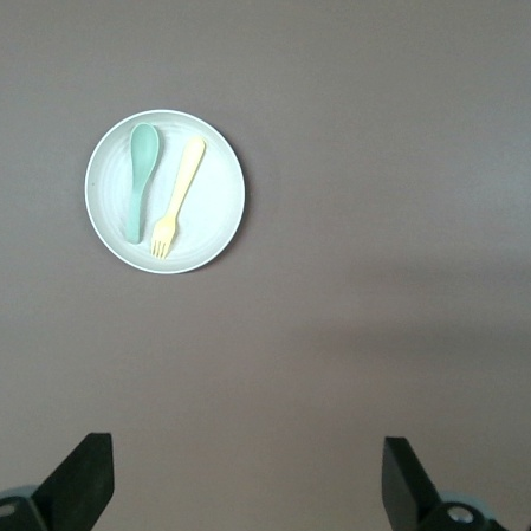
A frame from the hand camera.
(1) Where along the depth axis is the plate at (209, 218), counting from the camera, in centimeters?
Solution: 58.8
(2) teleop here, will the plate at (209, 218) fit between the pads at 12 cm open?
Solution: no
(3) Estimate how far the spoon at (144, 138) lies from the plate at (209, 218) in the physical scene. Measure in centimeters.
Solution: 12.4
